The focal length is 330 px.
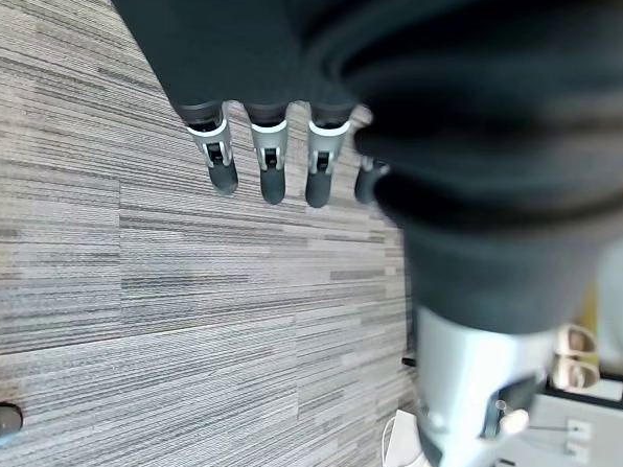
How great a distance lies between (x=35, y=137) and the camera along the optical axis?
1.727 feet

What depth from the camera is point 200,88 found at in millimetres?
87

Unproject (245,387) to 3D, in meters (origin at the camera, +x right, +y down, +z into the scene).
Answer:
(-0.157, 0.366, 0.758)

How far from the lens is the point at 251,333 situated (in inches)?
30.72

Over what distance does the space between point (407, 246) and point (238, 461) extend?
2.834ft

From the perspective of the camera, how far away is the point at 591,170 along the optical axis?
0.05 m

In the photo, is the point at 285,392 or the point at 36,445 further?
the point at 285,392

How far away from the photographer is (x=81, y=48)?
57.7 cm

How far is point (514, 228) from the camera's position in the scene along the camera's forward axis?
53mm

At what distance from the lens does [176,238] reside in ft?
2.20

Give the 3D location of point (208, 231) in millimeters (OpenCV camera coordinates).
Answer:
(-226, -3, 722)

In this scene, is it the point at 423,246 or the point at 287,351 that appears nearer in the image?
the point at 423,246

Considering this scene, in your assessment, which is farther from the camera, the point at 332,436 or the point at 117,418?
the point at 332,436

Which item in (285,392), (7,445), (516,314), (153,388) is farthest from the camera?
(285,392)

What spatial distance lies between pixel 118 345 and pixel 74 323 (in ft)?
0.27

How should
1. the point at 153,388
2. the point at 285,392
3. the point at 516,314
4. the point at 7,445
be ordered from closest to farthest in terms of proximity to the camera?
the point at 516,314 → the point at 7,445 → the point at 153,388 → the point at 285,392

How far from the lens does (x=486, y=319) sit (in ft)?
0.21

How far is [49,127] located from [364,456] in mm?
1165

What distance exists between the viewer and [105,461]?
551 millimetres

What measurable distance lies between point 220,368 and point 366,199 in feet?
2.30

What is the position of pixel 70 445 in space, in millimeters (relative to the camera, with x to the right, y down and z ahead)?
(-394, 348, 521)

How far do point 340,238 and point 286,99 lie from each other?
0.93 metres
